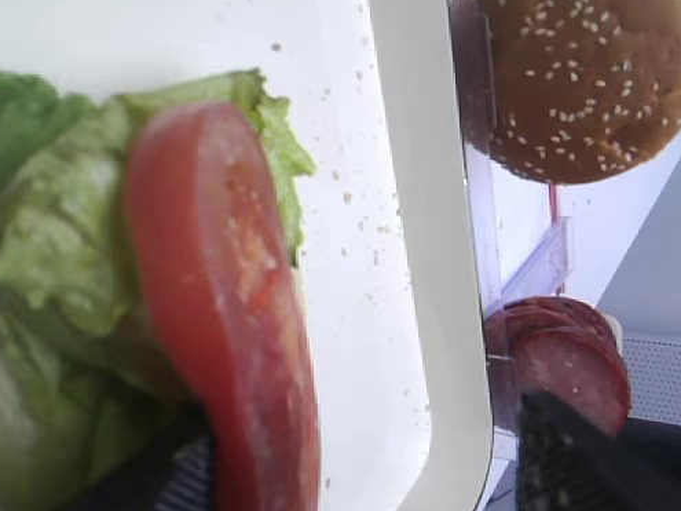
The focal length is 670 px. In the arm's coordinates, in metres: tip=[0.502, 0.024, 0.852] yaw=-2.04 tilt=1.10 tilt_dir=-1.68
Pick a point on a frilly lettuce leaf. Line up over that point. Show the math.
Frilly lettuce leaf: at (59, 233)
Spot straight below the gripper: (132, 403)
Offset right in the picture ≈ -0.039 m
Offset up in the picture ≈ 0.036 m
Picture right, in the arm's axes = (cos(yaw), sin(yaw)) = (cos(-2.04), sin(-2.04)) = (-0.452, -0.892)
Picture up, in the arm's axes = (-sin(yaw), cos(yaw)) = (0.892, -0.452)
Move = offset right × picture right + offset up × picture up = -0.039 × (-0.452, -0.892) + 0.036 × (0.892, -0.452) = (0.050, 0.019) m
New position = tip + move = (0.502, 0.024) + (0.050, 0.019) = (0.552, 0.043) m
Distance to move = √(0.050² + 0.019²) = 0.053 m
Lined up before the move (within 0.02 m)? 0.053 ≥ 0.02, so no
